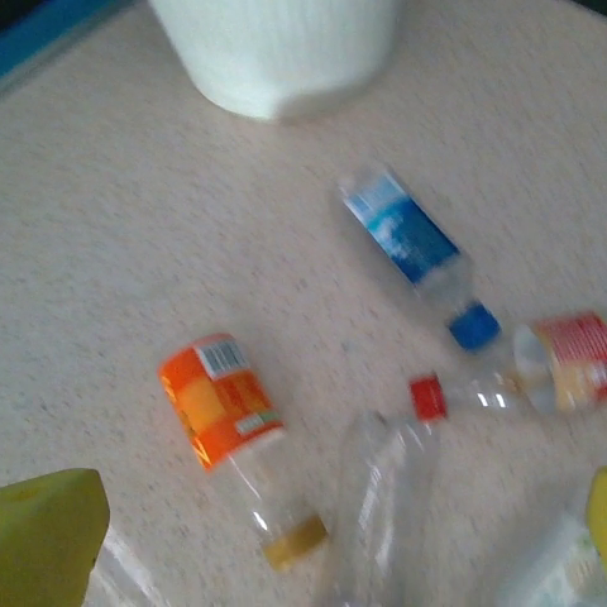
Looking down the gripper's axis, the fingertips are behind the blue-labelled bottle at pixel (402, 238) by 10.5 inches.
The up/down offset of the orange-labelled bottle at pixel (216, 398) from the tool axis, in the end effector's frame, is 4.5 inches down.
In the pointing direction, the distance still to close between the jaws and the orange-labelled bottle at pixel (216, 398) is 7.2 inches.
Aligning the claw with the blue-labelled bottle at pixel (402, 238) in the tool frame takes 1.7 inches right and 1.5 inches down.
